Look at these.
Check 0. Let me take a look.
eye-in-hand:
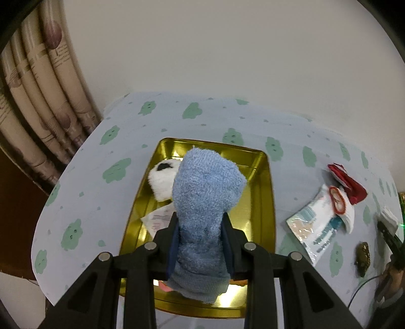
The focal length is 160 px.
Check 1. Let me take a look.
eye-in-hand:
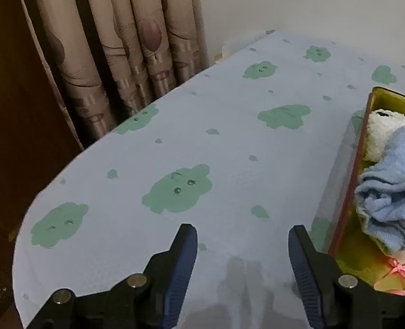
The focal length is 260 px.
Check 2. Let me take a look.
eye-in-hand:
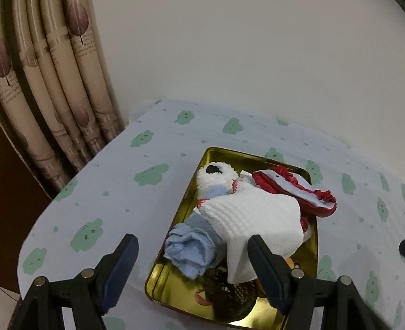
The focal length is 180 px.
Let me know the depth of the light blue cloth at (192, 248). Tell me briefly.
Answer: 0.16 metres or so.
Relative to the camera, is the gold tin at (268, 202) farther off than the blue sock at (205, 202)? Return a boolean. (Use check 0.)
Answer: True
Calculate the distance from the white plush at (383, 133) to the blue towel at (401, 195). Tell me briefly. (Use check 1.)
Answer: It comes to 0.10 metres.
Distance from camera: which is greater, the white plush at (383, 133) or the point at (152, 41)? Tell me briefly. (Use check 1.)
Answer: It's the point at (152, 41).
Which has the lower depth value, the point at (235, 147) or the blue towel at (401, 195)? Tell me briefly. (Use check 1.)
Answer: The blue towel at (401, 195) is closer.
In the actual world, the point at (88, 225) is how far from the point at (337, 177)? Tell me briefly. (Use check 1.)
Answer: They're about 0.24 metres apart.
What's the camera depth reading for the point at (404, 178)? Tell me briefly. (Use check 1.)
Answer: 0.13 metres.
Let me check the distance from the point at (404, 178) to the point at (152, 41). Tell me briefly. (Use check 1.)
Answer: approx 0.63 metres
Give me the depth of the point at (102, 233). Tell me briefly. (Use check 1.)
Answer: 0.21 metres.
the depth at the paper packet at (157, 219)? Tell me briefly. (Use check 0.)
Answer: 0.21 metres or so.
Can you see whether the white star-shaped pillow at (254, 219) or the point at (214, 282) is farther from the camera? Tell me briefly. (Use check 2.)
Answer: That would be the point at (214, 282).
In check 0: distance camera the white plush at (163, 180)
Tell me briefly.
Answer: Around 0.21 metres.
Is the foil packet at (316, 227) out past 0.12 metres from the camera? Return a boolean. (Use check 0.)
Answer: True
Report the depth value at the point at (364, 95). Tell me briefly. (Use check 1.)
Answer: Maybe 0.32 metres.
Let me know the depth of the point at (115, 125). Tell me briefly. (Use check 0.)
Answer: I'd estimate 0.35 metres.
